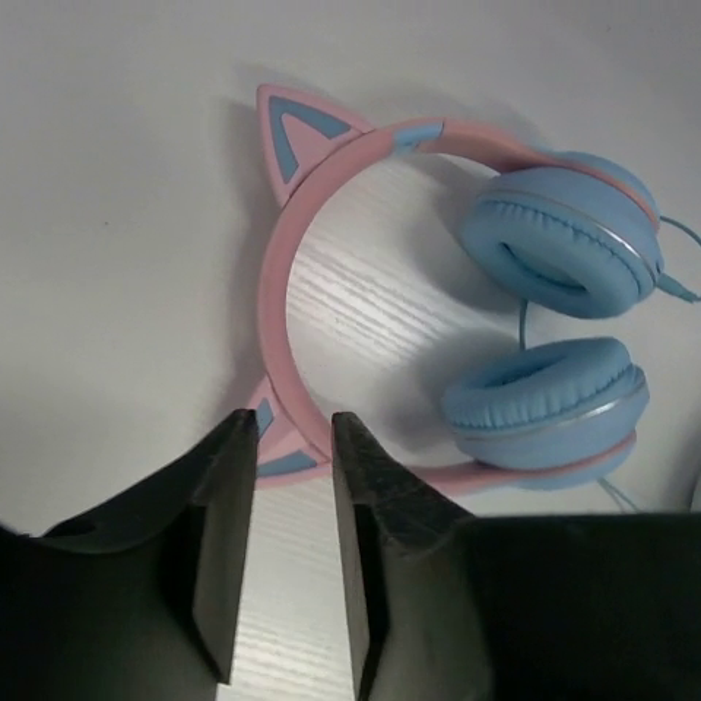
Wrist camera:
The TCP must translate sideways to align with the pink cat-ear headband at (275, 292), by 1.0 centimeters to the left.
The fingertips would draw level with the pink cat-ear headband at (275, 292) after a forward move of 9.4 centimeters.
